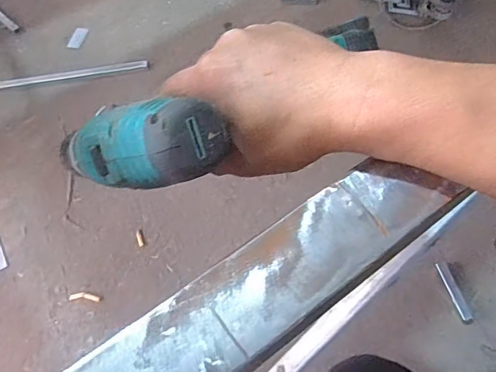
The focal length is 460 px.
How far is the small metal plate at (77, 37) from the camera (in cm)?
134.3
